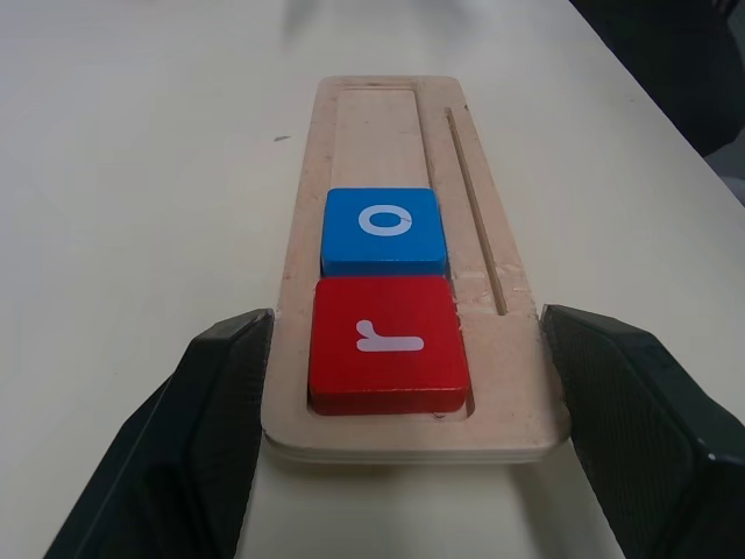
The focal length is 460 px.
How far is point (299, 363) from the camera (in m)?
0.095
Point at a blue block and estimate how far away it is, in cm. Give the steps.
Pixel: (381, 232)
Opposite edges: (323, 232), (442, 232)
Size in pixels = 442 - 323 = 119 px
Real size ≈ 3.1 cm
Distance = focal length * real size / size in pixels = 460 * 3.1 / 119 = 12.0 cm
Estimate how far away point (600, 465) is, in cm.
7.5
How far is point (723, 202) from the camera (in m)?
0.163
